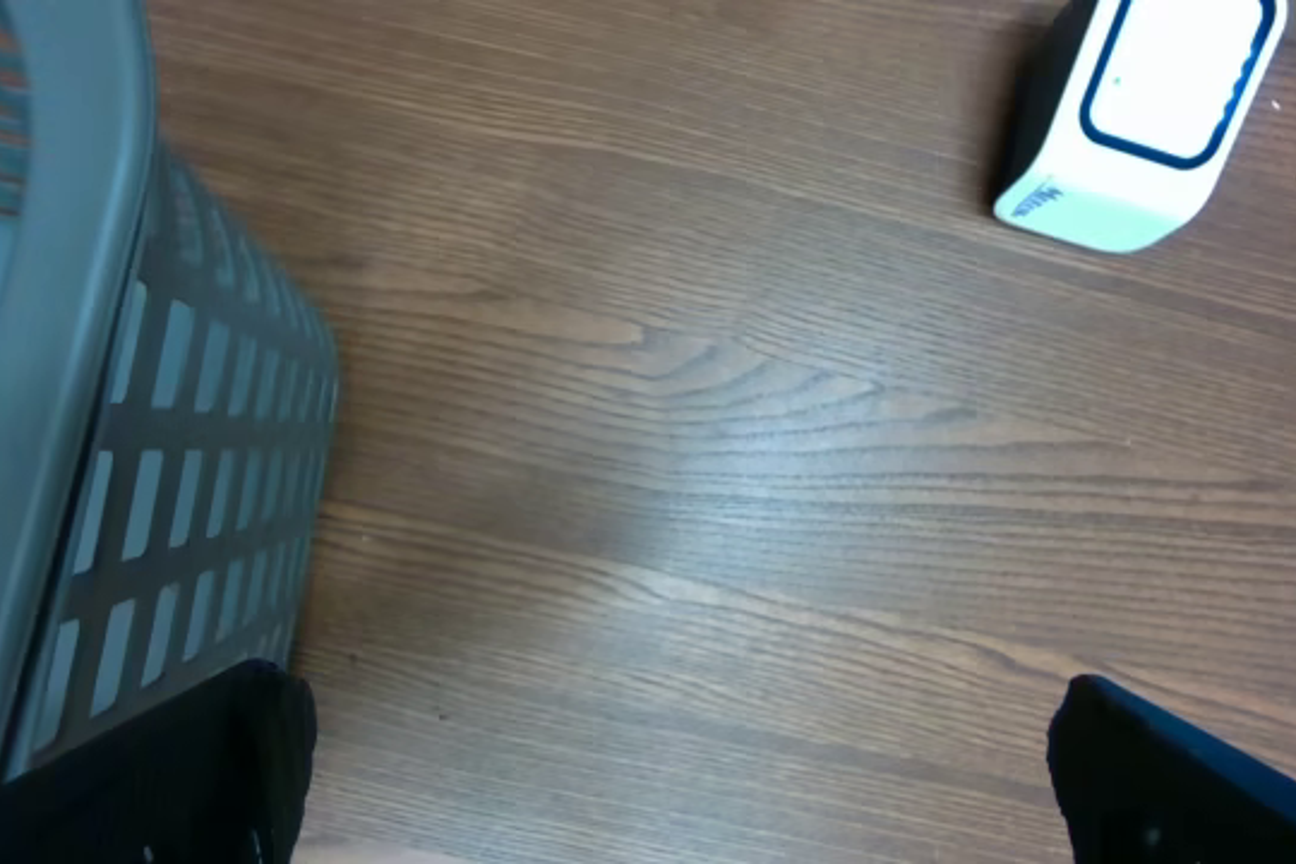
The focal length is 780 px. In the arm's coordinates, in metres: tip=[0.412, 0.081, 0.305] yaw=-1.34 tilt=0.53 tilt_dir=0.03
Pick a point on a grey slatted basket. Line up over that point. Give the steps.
Grey slatted basket: at (75, 627)
Going straight down, the gripper lands at: (601, 534)
Gap right in the image ≈ -0.116 m
Gap up in the image ≈ -0.004 m
Image right, in the arm's axes = (cos(yaw), sin(yaw)) = (cos(-1.34), sin(-1.34)) = (0.229, -0.973)
Image up, in the arm's axes = (-sin(yaw), cos(yaw)) = (0.973, 0.229)
Move = gap right * image right + gap up * image up = -0.116 * (0.229, -0.973) + (-0.004) * (0.973, 0.229) = (-0.030, 0.112) m
Target = tip + move = (0.412, 0.081) + (-0.030, 0.112) = (0.382, 0.193) m
Length of the move = sqrt((-0.030)^2 + 0.112^2) = 0.116 m
Lined up before moving (within 0.02 m)? 0.116 >= 0.02, so no
